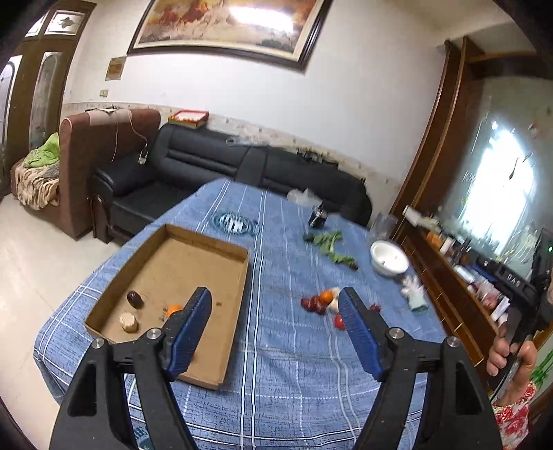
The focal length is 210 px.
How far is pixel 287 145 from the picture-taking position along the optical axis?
162.5cm

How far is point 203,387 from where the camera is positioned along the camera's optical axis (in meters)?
0.21

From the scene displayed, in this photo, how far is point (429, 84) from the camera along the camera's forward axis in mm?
1183

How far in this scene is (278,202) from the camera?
84.3cm

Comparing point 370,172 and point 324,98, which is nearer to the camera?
point 324,98

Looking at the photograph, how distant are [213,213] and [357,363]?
0.54m

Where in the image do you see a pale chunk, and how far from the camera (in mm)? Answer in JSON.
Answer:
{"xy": [129, 322], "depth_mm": 230}

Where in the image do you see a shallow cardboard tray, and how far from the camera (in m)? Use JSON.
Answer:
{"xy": [221, 242], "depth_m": 0.451}

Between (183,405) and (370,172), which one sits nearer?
(183,405)

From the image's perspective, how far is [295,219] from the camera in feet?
2.50

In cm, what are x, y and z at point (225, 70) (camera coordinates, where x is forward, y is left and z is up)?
(135.8, 41.9, 136.1)

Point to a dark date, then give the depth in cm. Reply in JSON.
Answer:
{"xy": [135, 299], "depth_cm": 26.8}

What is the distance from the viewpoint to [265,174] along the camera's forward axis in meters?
1.49

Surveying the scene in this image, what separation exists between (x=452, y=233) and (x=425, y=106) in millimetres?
1212

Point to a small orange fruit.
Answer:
(174, 309)

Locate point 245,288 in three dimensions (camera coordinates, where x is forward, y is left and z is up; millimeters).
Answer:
(409, 59, -109)

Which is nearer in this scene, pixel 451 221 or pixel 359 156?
pixel 451 221

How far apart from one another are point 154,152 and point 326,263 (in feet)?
5.18

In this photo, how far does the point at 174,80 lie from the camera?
1399mm

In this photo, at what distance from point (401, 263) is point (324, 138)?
50.76 inches

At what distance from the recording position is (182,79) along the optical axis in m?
1.40
